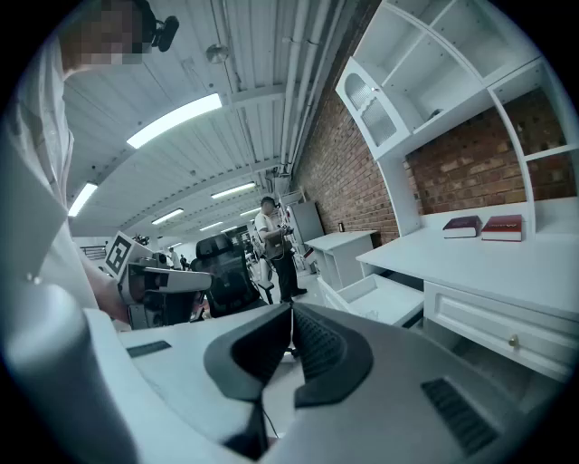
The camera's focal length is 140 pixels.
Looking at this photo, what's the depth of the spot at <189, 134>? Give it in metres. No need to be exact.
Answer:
1.49 m
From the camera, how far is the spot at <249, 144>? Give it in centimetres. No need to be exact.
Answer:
230 cm
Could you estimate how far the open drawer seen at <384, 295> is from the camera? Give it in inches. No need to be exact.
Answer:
22 in
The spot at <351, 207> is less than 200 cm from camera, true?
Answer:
yes
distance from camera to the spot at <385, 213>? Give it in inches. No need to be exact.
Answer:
45 in
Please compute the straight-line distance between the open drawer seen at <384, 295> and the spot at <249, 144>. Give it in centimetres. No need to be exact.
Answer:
294 cm
